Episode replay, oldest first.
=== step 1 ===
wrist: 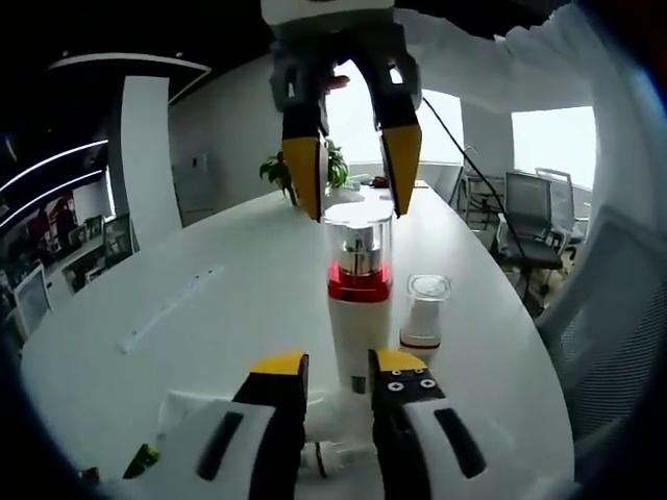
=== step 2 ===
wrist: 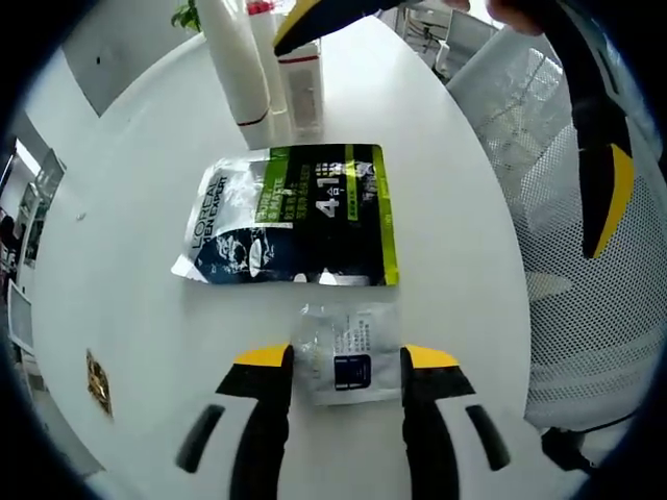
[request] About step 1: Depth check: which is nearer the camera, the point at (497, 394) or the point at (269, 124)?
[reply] The point at (497, 394)
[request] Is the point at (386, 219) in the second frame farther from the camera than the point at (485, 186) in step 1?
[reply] No
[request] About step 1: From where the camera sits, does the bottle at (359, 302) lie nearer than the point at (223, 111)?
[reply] Yes
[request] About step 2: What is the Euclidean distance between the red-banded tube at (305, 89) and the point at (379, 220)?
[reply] Approximately 0.4 ft
